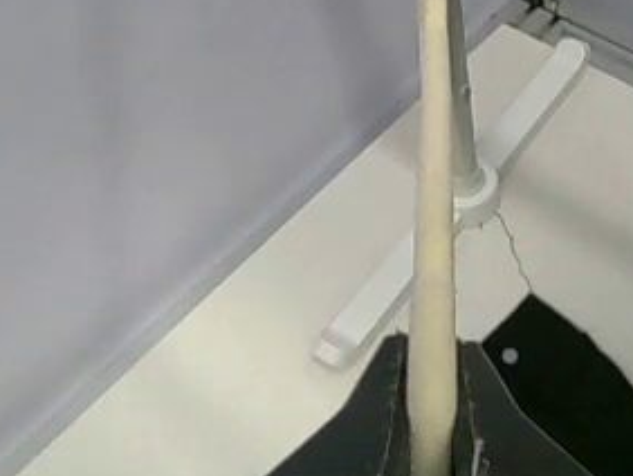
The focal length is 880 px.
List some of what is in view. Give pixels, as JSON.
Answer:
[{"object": "bare cream hanger", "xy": [432, 151]}]

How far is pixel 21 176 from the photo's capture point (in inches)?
23.37

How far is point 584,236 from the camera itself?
68.6cm

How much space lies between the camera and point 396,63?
805 mm

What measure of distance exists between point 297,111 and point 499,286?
0.734 feet

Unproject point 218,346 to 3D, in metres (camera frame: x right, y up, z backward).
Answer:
(-0.075, -0.087, -0.716)

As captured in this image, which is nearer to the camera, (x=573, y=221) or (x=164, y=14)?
(x=164, y=14)

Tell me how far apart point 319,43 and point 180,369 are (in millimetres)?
283

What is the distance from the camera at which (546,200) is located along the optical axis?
0.715 m

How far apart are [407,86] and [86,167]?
1.080 feet

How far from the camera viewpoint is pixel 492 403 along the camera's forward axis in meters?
0.108

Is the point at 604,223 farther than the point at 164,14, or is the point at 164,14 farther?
the point at 604,223

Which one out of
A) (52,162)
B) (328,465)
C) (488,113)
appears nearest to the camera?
(328,465)

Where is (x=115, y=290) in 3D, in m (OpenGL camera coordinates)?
(-0.152, -0.041, -0.706)

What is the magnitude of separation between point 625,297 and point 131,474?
0.394m

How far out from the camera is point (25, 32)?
543 millimetres

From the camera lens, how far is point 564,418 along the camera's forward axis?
1.976 ft

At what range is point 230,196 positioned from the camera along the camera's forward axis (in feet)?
2.432
